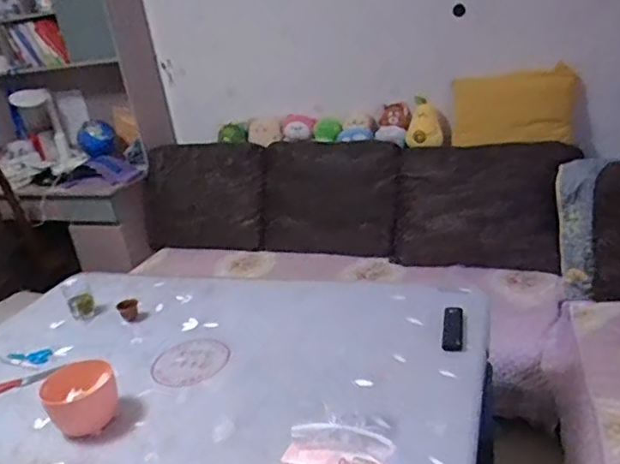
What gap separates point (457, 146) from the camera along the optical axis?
230.0 centimetres

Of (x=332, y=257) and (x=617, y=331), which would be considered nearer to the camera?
(x=617, y=331)

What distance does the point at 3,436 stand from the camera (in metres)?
1.185

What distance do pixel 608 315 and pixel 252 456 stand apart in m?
1.195

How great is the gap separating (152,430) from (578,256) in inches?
57.38

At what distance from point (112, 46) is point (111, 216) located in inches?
30.31

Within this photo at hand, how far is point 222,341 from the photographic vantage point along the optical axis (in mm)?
1399

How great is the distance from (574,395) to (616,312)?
1.207 ft

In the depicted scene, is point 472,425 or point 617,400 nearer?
point 472,425

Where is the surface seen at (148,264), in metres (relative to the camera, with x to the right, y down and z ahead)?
(-0.741, 0.152, 2.656)

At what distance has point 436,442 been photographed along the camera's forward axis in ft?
3.315

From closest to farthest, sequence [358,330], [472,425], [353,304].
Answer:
[472,425] < [358,330] < [353,304]

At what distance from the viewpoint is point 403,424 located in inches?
41.55

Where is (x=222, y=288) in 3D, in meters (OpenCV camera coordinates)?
(-0.257, 0.165, 1.691)

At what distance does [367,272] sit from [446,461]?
1242 millimetres

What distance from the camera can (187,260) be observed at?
2.621 metres

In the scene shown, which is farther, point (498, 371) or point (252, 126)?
point (252, 126)

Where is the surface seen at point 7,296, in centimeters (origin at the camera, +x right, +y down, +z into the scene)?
(-128.3, 27.5, 246.2)

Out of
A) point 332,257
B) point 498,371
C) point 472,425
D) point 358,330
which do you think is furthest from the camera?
point 332,257

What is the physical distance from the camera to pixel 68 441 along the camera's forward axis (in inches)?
45.26

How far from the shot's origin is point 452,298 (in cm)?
142.8

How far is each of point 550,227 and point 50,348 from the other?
164.1 centimetres

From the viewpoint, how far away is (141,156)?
2.823m
